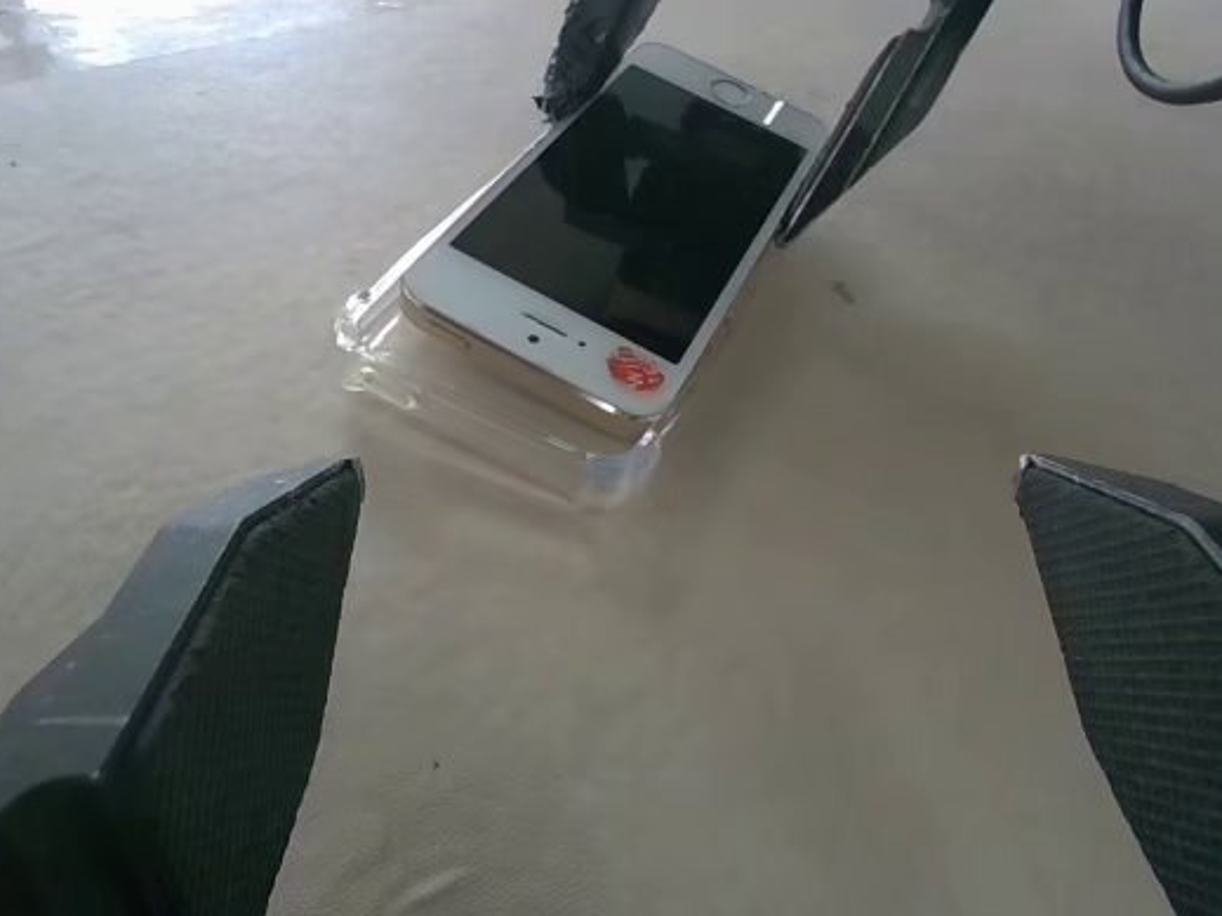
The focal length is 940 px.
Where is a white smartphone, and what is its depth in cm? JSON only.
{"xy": [540, 267], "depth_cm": 18.1}
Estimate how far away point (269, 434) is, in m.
0.151
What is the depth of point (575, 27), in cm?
21.4
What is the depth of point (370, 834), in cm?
11.1
